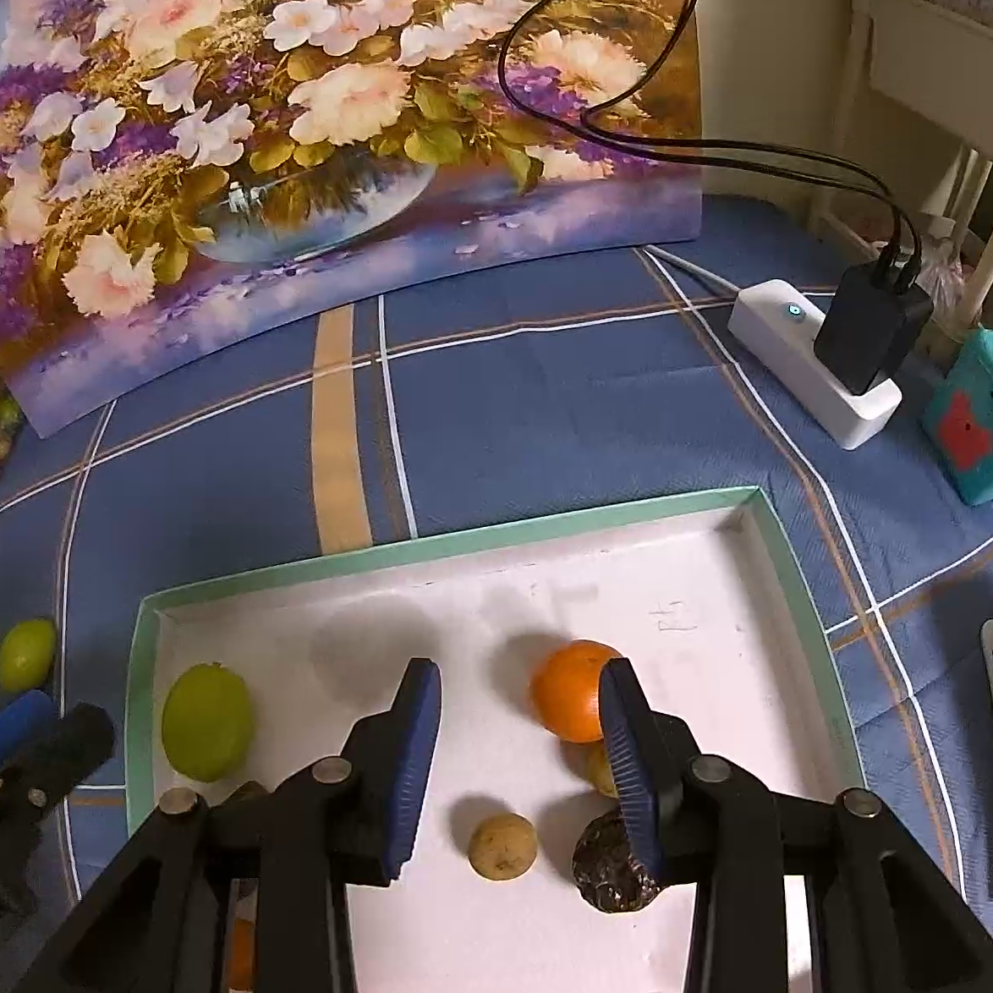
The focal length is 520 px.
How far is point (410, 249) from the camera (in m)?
0.308
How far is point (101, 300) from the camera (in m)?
0.256
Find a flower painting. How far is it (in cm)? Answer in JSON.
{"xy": [162, 162], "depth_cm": 20.5}
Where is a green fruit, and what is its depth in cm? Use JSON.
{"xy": [210, 712], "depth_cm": 17.3}
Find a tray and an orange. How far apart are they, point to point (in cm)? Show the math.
Tray: pixel (694, 583), depth ≈ 21.6 cm
Orange: pixel (567, 677), depth ≈ 17.2 cm
Gap across the image ≈ 6.6 cm
Depth gap = 21.6 - 17.2 = 4.4 cm
Straight-line distance = sqrt(gap across the image^2 + depth gap^2) = sqrt(6.6^2 + 4.4^2) = 7.9 cm
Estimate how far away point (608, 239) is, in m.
0.330
